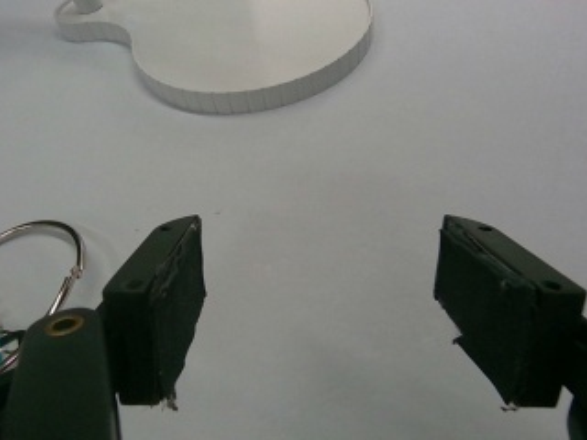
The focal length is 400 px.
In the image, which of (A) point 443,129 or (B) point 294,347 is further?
(A) point 443,129

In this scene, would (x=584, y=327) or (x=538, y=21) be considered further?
(x=538, y=21)

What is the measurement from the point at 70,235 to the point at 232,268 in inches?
3.49

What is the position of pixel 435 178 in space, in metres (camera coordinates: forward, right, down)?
(0.197, 0.070, -0.020)

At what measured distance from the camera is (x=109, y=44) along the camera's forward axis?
0.305 meters

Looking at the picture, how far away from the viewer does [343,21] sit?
0.872ft

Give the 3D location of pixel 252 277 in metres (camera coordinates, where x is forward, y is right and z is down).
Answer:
(0.175, -0.018, 0.025)

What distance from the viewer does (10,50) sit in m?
0.318

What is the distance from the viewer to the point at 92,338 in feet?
0.210

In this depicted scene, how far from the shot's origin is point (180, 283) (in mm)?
85

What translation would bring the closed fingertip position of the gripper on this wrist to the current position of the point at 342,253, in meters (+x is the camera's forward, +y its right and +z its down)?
(0.065, 0.015, 0.009)

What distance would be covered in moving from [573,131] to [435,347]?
140mm

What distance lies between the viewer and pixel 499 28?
26.2 centimetres

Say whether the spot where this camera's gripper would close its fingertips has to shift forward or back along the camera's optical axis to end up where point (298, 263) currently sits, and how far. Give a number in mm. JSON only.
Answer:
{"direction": "forward", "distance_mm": 65}

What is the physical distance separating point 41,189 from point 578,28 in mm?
340

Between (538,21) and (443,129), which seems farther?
(538,21)

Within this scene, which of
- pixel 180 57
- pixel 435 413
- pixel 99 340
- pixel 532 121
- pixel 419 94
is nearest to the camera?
pixel 99 340

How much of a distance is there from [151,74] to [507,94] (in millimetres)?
213

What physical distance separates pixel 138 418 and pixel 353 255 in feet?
0.349

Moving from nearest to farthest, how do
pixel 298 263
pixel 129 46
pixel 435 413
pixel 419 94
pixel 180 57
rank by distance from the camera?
pixel 435 413, pixel 298 263, pixel 419 94, pixel 180 57, pixel 129 46

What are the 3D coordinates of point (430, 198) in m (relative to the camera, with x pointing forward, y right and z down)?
(0.190, 0.065, -0.010)

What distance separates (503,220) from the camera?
0.589 ft

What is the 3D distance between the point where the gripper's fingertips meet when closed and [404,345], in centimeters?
6.8

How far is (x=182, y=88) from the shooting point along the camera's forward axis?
0.779 ft

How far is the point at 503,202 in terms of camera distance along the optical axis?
0.607 feet

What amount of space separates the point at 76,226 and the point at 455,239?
0.186 m

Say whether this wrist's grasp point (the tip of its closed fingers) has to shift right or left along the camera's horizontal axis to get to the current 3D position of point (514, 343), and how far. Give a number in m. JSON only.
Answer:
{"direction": "right", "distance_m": 0.034}
